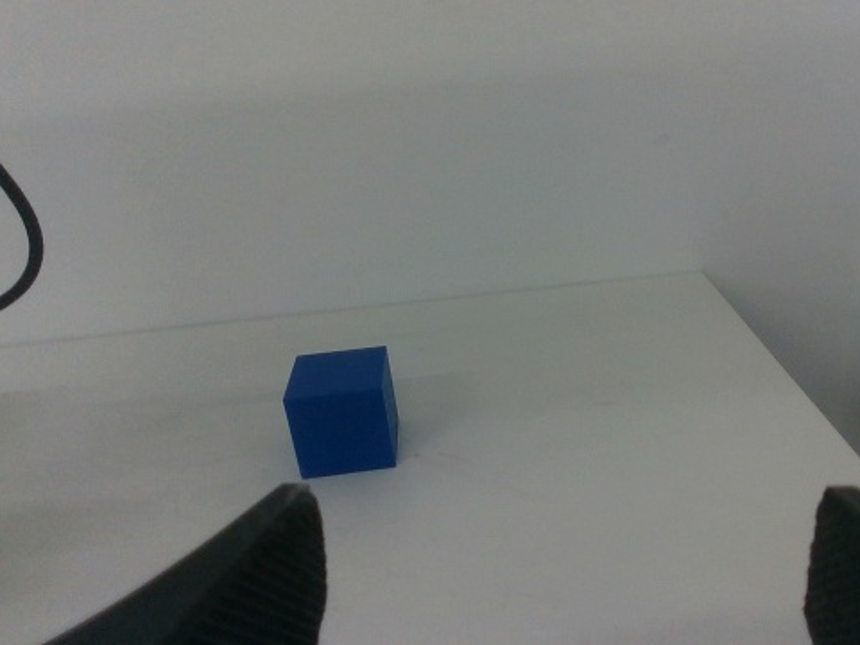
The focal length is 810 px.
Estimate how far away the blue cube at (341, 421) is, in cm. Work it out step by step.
True size ≈ 6.9 cm
Edge pixels: (333, 351), (348, 472)
Apparent size = sqrt((348 - 333)^2 + (472 - 351)^2) = 122 px
Distance from the camera = focal length * true size / apparent size = 810 * 6.9 / 122 = 45.8 cm
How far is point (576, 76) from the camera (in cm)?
60.2
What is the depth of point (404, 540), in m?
0.395
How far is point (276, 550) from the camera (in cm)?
9.9
